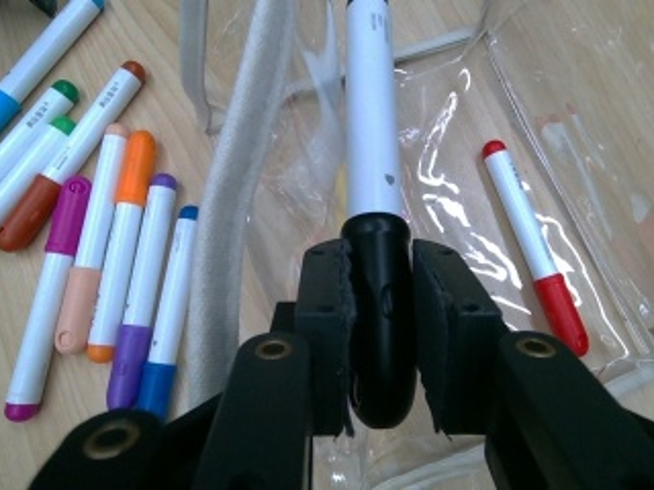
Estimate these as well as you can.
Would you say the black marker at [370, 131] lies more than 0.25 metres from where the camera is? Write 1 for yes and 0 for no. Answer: 0
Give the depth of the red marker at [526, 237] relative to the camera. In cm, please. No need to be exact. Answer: Somewhere near 26 centimetres.
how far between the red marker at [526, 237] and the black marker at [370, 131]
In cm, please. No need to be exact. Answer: That's roughly 16 centimetres.
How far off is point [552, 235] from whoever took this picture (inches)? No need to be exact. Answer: Estimated at 11 inches.
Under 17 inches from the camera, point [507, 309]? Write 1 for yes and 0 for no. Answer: 1
